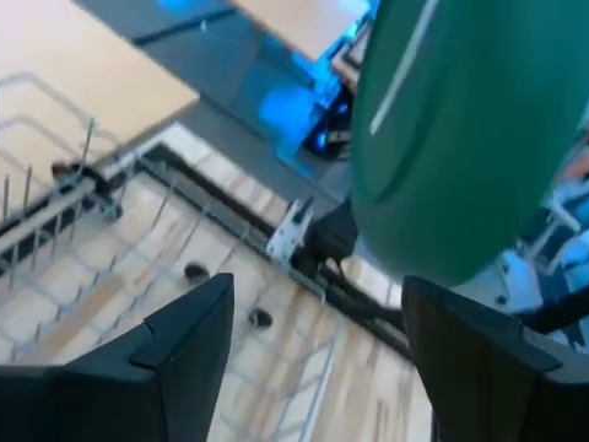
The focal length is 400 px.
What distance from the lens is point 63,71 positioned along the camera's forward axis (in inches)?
32.37

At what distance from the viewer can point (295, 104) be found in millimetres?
2997

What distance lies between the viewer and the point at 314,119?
2841mm

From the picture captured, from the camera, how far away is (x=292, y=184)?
238.8cm

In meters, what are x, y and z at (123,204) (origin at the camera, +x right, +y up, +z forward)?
(-0.296, 0.028, 0.676)

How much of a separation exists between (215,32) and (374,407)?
9.581 ft

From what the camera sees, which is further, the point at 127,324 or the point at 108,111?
the point at 108,111

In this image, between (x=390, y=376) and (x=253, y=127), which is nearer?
(x=390, y=376)

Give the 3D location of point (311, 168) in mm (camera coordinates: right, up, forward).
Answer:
(103, 334, 2566)

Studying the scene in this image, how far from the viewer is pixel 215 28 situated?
9.783 feet

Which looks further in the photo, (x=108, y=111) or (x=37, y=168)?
(x=108, y=111)

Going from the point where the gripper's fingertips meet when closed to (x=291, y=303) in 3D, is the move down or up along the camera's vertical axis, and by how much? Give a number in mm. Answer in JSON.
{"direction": "down", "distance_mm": 136}

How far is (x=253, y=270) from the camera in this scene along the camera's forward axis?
0.741 m

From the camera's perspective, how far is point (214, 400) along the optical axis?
3.36 inches

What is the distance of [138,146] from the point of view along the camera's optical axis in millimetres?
796

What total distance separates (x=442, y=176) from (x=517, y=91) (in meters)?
0.045

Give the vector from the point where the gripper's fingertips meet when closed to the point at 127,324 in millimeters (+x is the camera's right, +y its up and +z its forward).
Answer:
(-246, -128, 447)

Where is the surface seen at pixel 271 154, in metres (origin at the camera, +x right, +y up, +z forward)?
(-0.143, 0.413, 2.466)

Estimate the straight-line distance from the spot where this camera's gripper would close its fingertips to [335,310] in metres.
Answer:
0.711

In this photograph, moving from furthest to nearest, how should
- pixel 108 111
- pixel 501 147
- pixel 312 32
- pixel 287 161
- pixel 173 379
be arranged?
pixel 287 161, pixel 312 32, pixel 108 111, pixel 501 147, pixel 173 379

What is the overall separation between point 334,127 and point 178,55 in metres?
1.085

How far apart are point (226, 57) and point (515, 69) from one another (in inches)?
115.39

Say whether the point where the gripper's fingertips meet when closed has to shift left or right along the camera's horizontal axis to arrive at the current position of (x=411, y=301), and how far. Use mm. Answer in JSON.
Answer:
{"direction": "right", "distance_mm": 23}

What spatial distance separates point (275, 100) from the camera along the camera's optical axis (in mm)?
2895

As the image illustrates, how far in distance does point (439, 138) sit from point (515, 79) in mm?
37

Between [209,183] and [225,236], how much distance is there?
0.117 metres

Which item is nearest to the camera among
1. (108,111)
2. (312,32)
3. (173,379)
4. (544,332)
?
(173,379)
